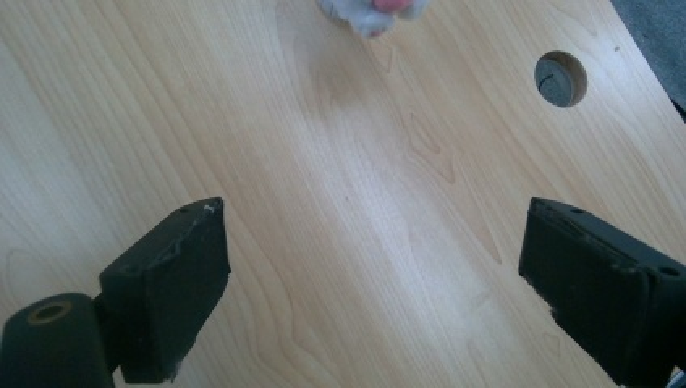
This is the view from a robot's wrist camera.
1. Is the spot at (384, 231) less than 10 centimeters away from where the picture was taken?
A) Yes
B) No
B) No
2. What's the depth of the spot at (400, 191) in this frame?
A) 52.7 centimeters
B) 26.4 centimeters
B) 26.4 centimeters
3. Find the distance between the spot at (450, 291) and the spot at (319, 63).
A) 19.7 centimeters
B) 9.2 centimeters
A) 19.7 centimeters
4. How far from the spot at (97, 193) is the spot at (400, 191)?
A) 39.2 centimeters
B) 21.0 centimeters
B) 21.0 centimeters
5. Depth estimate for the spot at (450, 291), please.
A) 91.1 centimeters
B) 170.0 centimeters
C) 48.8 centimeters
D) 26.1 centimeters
D) 26.1 centimeters
